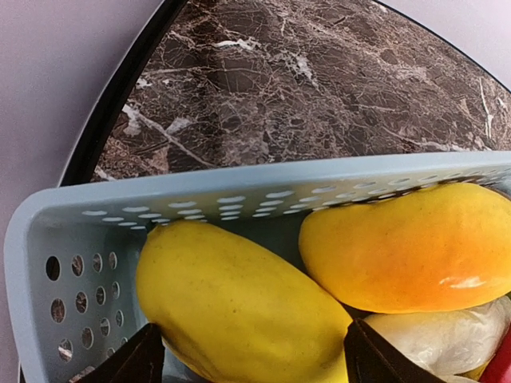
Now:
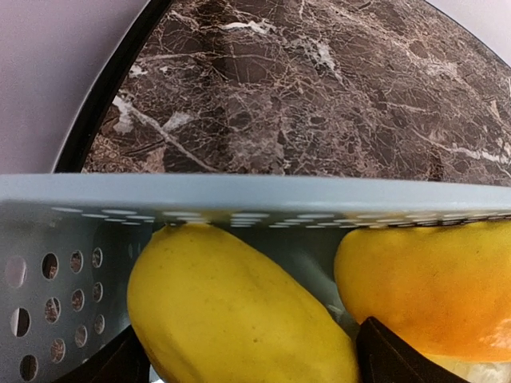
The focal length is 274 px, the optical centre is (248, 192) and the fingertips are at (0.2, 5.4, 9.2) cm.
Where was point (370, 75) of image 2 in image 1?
[343, 82]
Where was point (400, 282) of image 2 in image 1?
[358, 245]
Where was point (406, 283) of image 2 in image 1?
[363, 245]
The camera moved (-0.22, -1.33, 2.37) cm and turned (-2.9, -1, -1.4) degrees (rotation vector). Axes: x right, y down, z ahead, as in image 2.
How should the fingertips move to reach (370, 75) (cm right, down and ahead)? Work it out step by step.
Same point in image 1: (343, 82)
Lens distortion: too large to triangulate
Depth by eye ≈ 14.3 cm
Right of the camera ≈ 7.3 cm
Down from the camera ≈ -7.0 cm
Offset = (right, down, depth) − fingertips = (7.3, -7.0, 14.3) − (0.2, 5.4, 9.2) = (7.1, -12.4, 5.1) cm
Would closing now pinch that exact spot? no
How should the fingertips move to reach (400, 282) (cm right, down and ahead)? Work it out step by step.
Same point in image 1: (358, 245)
Lens distortion: too large to triangulate
Depth by eye ≈ 8.4 cm
Right of the camera ≈ 5.4 cm
Down from the camera ≈ 3.2 cm
Offset = (right, down, depth) − fingertips = (5.4, 3.2, 8.4) − (0.2, 5.4, 9.2) = (5.2, -2.2, -0.8) cm
Would closing now pinch that exact spot? no
